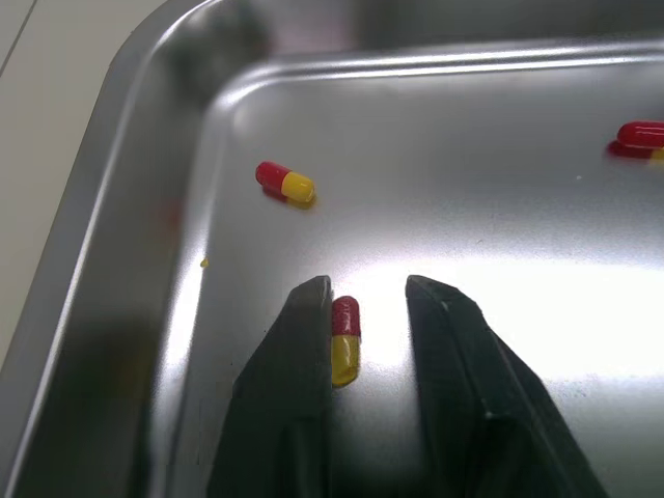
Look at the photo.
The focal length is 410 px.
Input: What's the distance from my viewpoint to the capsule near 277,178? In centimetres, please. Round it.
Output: 11 cm from the camera.
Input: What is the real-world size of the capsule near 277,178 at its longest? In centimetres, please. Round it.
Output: It's 2 cm long.
